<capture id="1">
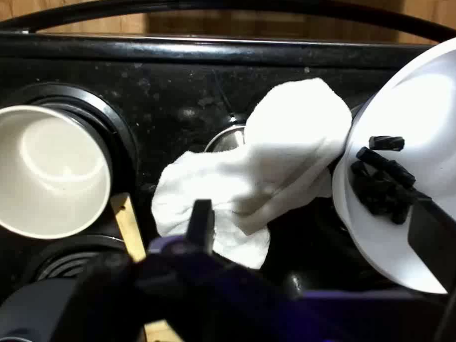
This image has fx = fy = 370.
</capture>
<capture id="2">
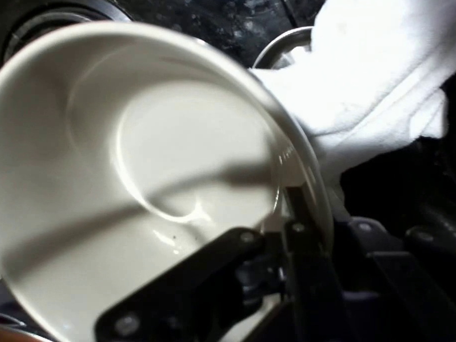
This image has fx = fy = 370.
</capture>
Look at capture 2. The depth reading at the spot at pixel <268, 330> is 8.4 centimetres.
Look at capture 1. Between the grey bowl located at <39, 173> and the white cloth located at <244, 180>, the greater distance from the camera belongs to the grey bowl.
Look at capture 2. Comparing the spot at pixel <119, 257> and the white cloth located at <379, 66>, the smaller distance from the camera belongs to the spot at pixel <119, 257>.
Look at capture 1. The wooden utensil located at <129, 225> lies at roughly 51.3 centimetres from the camera.
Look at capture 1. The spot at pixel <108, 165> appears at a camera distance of 41.4 centimetres.
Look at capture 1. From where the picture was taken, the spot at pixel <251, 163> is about 42.8 centimetres away.
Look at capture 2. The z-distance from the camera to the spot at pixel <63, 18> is 36.5 centimetres.
